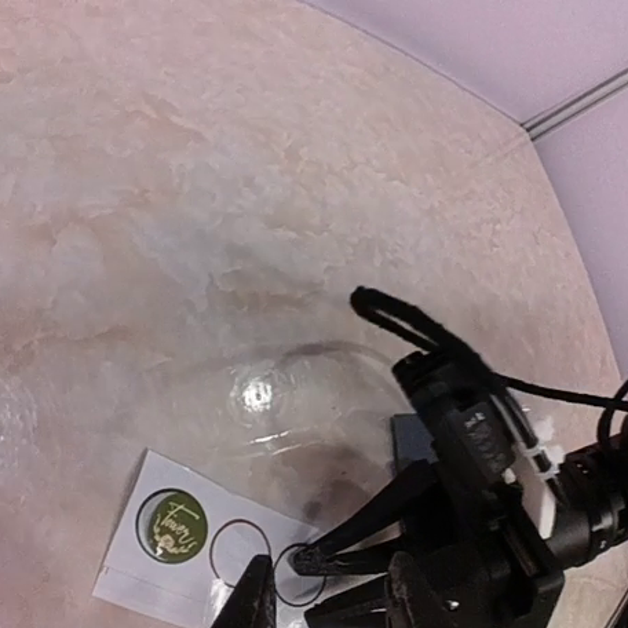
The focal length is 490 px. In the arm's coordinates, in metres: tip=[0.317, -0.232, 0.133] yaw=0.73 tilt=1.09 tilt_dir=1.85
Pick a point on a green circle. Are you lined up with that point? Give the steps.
Green circle: at (178, 522)
Spot straight below the gripper: (146, 560)
Gap right in the picture ~ 0.014 m
Gap up in the picture ~ 0.017 m
Picture right, in the arm's axes = (cos(yaw), sin(yaw)) = (cos(0.73), sin(0.73)) = (0.745, 0.667)
Picture up, in the arm's axes = (-sin(yaw), cos(yaw)) = (-0.667, 0.745)
Move = gap right * picture right + gap up * picture up = 0.014 * (0.745, 0.667) + 0.017 * (-0.667, 0.745) = (-0.001, 0.022) m
New position = tip + move = (0.317, -0.232) + (-0.001, 0.022) = (0.316, -0.210) m
Length of the move = sqrt((-0.001)**2 + 0.022**2) = 0.022 m
Lined up (within 0.02 m)? 0.022 >= 0.02, so no
